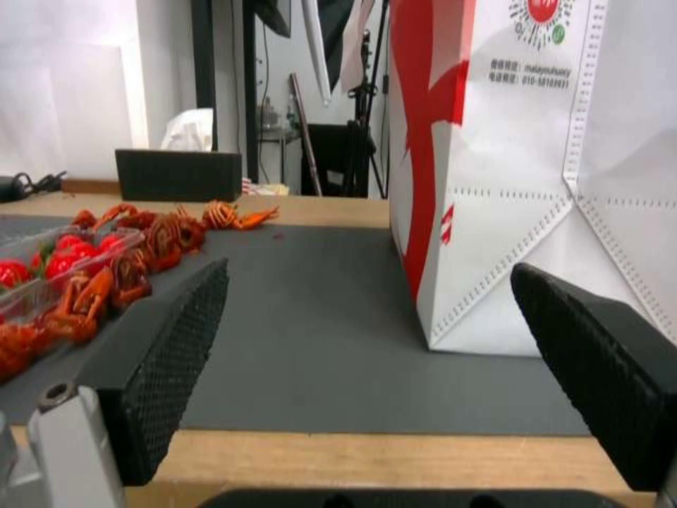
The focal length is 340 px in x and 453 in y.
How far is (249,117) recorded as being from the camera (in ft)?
4.217

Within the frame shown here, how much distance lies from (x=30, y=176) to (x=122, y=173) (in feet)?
1.007

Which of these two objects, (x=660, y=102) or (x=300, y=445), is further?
(x=660, y=102)

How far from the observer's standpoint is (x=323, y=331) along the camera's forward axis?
29.3 centimetres

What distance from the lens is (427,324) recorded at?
0.889ft

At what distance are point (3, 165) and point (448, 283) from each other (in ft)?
3.403

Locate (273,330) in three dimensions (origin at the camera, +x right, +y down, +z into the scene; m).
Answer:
(-0.057, 0.048, 0.292)

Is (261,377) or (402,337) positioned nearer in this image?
(261,377)

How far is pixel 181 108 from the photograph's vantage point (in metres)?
0.924

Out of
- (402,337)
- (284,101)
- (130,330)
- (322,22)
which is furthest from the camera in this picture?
(284,101)

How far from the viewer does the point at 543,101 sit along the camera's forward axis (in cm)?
23.0

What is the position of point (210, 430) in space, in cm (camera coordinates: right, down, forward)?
(-7.6, 7.7, 19.9)

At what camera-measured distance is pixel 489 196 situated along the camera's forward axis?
24.2cm

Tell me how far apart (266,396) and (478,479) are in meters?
0.130

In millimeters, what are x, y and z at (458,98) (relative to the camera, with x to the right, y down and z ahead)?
(78, -78, 228)

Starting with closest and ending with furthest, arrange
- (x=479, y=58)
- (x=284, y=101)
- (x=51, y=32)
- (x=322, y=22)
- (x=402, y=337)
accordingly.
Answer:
(x=479, y=58) → (x=402, y=337) → (x=51, y=32) → (x=322, y=22) → (x=284, y=101)

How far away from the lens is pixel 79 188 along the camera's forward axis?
76.2cm

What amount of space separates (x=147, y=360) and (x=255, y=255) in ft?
1.264

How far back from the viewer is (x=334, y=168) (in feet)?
8.853

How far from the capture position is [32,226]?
1.712 feet

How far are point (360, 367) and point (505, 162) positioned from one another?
0.489 feet

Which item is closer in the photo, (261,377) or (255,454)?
(255,454)
